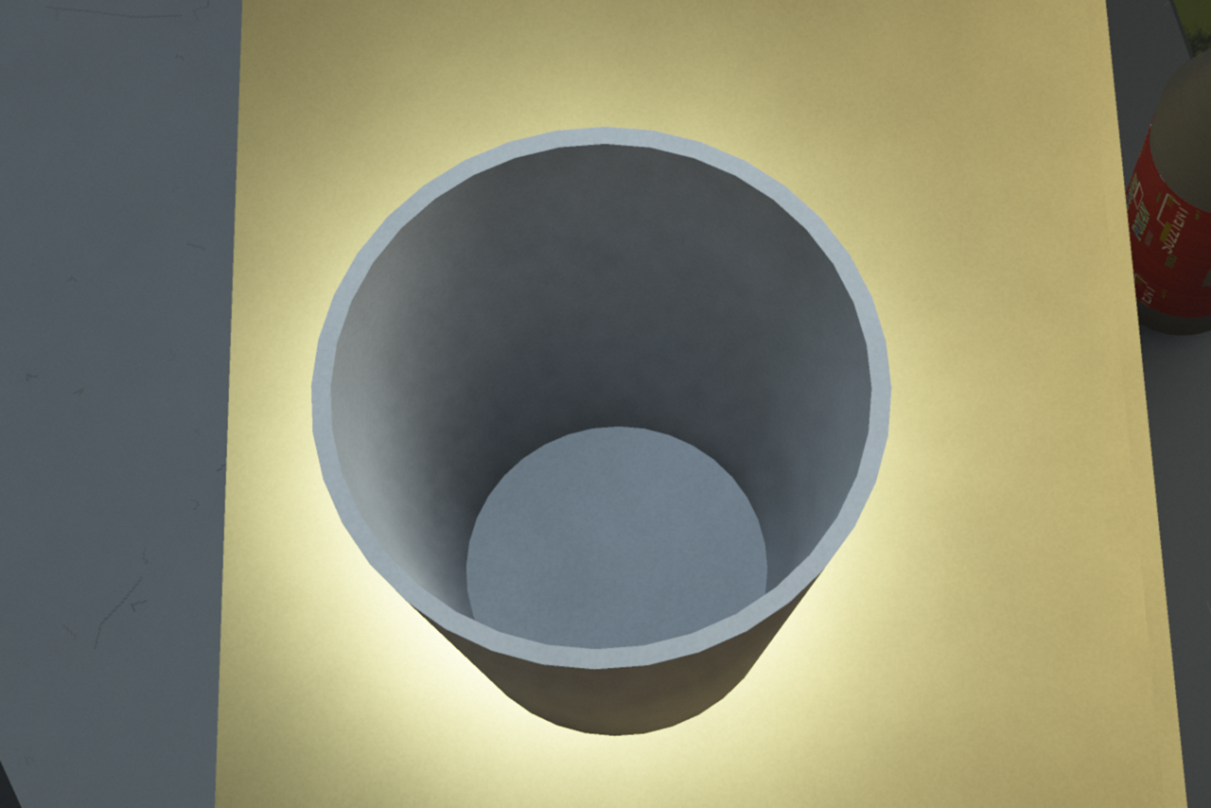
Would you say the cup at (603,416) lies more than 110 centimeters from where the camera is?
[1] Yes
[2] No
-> 2
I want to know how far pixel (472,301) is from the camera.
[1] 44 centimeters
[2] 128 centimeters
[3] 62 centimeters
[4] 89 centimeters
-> 1
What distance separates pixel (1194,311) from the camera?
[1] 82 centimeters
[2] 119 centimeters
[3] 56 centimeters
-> 1
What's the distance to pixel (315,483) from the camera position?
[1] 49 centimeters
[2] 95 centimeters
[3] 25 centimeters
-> 1
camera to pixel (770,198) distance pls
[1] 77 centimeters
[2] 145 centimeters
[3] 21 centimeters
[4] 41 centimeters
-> 4
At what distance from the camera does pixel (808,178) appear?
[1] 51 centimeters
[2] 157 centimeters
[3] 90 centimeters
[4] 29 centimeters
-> 1
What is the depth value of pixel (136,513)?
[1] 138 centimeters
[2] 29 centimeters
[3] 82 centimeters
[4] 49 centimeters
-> 3
